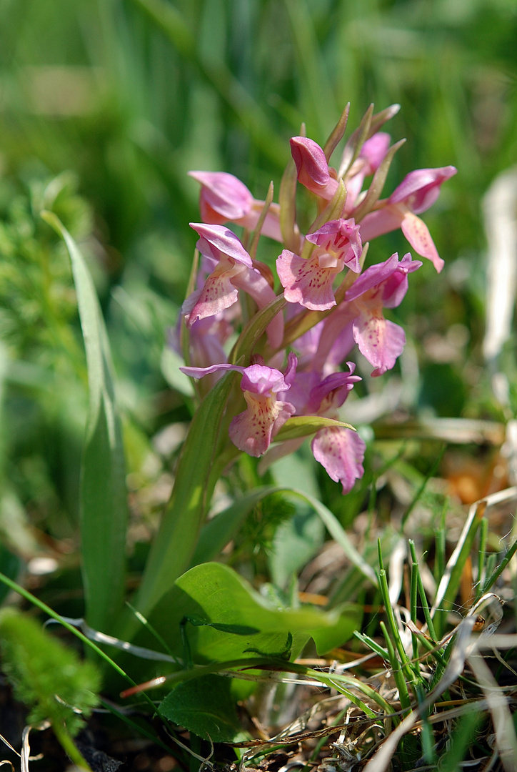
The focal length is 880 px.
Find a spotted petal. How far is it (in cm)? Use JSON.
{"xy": [378, 339], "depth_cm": 13.2}
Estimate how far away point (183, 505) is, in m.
0.138
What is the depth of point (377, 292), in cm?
13.5
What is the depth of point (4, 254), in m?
0.182
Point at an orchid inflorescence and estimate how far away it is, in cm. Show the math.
Position in the image: (308, 293)
Edge pixels: (261, 463), (370, 111)
Apparent size = √((370 − 261)² + (463 − 111)²) = 368 px
Physical size ≈ 5.7 cm
Depth = focal length × physical size / apparent size = 880 × 5.7 / 368 = 13.6 cm
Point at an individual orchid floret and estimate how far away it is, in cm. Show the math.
Position in the image: (332, 437)
Edge pixels: (315, 373), (345, 492)
Apparent size = √((345 − 315)² + (492 − 373)²) = 123 px
Physical size ≈ 1.9 cm
Depth = focal length × physical size / apparent size = 880 × 1.9 / 123 = 13.6 cm
